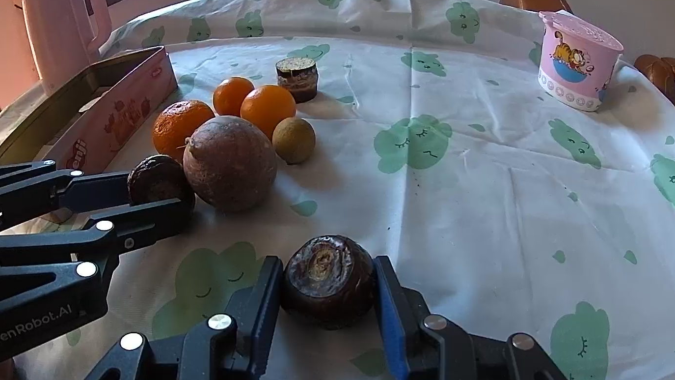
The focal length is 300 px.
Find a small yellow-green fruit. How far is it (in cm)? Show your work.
Location: (291, 139)
Endpoints: (277, 124), (310, 154)
Size in pixels = √((310 - 277)² + (154 - 124)²) = 45 px
Actual size ≈ 2.6 cm
Distance = focal length × actual size / size in pixels = 300 × 2.6 / 45 = 17.3 cm
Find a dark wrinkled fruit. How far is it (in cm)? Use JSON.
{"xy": [327, 288], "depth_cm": 10.0}
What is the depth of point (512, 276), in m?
0.12
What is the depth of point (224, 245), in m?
0.14
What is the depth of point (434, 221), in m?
0.14
